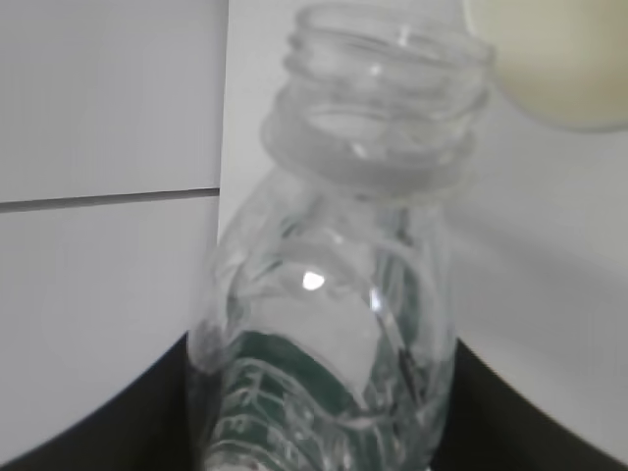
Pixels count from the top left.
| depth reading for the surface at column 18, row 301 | 39 centimetres. |
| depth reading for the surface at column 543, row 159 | 24 centimetres. |
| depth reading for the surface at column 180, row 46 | 43 centimetres. |
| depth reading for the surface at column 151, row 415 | 8 centimetres. |
